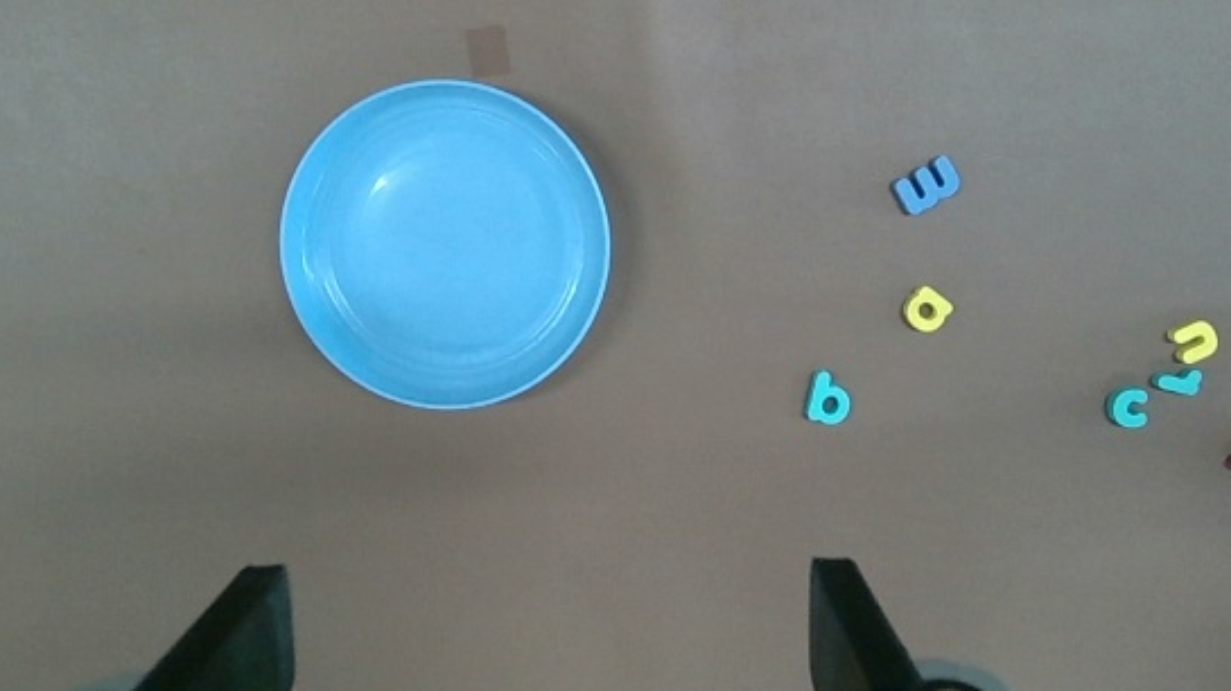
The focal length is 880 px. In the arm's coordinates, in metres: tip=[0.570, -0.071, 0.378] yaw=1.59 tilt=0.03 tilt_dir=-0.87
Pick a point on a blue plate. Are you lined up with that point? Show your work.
Blue plate: pixel (448, 245)
Spot straight below the gripper: (606, 288)
Gap right in the picture: about -0.098 m
Gap up in the picture: about 0.026 m
Picture right, in the arm's axes = (cos(yaw), sin(yaw)) = (cos(1.59), sin(1.59)) = (-0.019, 1.000)
Picture up, in the arm's axes = (-sin(yaw), cos(yaw)) = (-1.000, -0.019)
Move = gap right * picture right + gap up * picture up = -0.098 * (-0.019, 1.000) + 0.026 * (-1.000, -0.019) = (-0.024, -0.098) m
Target = tip + move = (0.570, -0.071) + (-0.024, -0.098) = (0.546, -0.169) m
Length of the move = sqrt((-0.024)^2 + (-0.098)^2) = 0.101 m
Lined up (within 0.02 m)? 0.101 >= 0.02, so no
